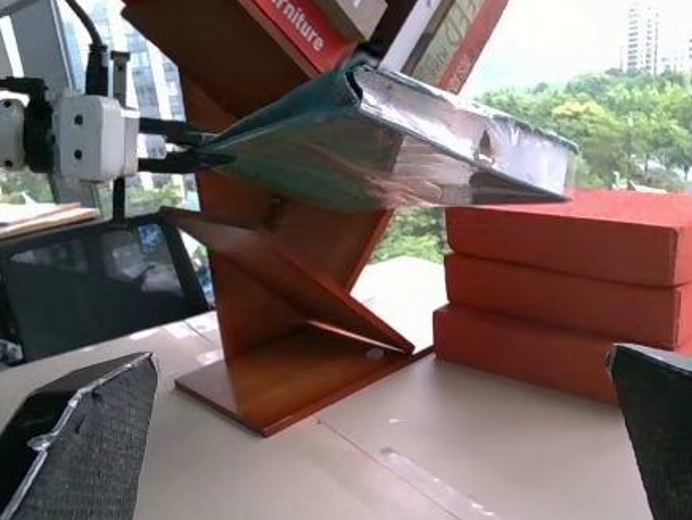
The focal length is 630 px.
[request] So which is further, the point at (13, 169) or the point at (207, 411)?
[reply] The point at (207, 411).
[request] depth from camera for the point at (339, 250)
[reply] ~56.0 cm.
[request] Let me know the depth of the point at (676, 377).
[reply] ~8.3 cm.
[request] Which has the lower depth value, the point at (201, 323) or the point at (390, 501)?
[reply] The point at (390, 501).
